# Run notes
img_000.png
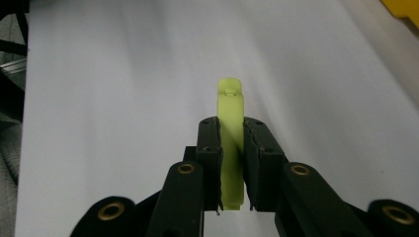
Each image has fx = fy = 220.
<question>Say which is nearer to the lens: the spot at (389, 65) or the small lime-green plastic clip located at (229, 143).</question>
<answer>Of the spot at (389, 65) and the small lime-green plastic clip located at (229, 143), the camera is closer to the small lime-green plastic clip located at (229, 143).</answer>
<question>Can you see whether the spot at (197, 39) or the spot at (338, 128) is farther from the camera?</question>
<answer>Checking the spot at (197, 39) against the spot at (338, 128), the farther from the camera turns out to be the spot at (197, 39).</answer>
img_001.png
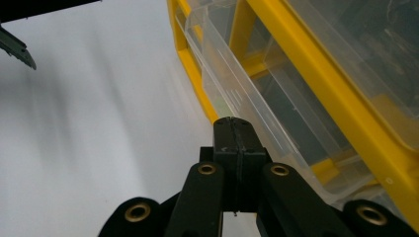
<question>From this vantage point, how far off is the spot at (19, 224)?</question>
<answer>The distance between the camera and the spot at (19, 224) comes out to 25.2 centimeters.</answer>
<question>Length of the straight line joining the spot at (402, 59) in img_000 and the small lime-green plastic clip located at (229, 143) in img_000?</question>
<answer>Between the spot at (402, 59) in img_000 and the small lime-green plastic clip located at (229, 143) in img_000, the distance is 17.2 centimeters.</answer>
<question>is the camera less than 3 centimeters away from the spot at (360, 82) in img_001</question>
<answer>No.</answer>
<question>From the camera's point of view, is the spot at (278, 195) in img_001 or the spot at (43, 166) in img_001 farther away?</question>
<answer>Depth comparison of the spot at (43, 166) in img_001 and the spot at (278, 195) in img_001: the farther is the spot at (43, 166) in img_001.</answer>
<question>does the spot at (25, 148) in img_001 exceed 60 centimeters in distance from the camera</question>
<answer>No.</answer>
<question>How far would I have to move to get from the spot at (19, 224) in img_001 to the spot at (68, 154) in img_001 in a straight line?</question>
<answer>Straight-line distance, the spot at (19, 224) in img_001 to the spot at (68, 154) in img_001: 9.1 centimeters.</answer>
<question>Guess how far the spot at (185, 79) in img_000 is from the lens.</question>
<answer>In camera coordinates, the spot at (185, 79) in img_000 has a depth of 18.5 centimeters.</answer>
